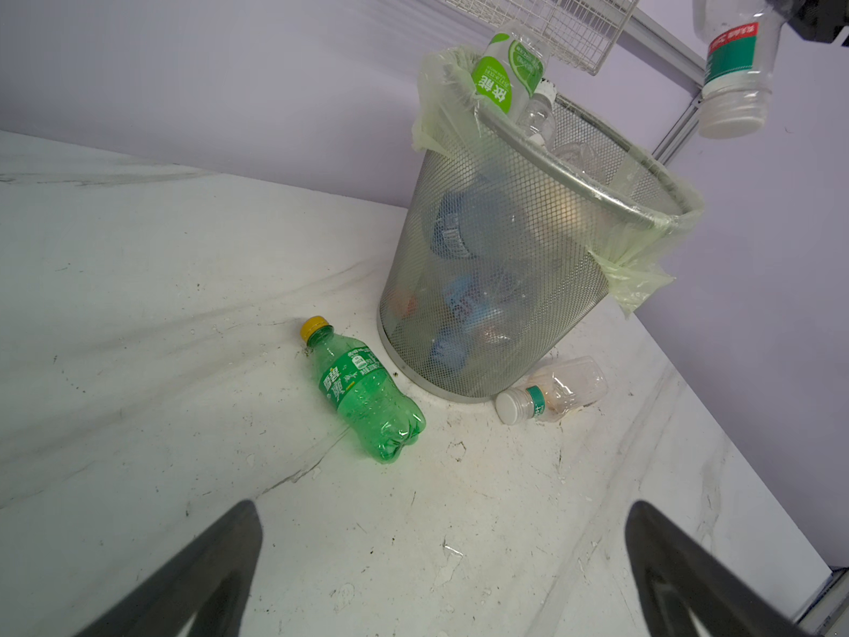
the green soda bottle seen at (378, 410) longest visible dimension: 6.2 inches
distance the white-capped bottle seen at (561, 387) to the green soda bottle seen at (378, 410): 9.7 inches
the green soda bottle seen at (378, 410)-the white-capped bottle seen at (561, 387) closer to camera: The green soda bottle
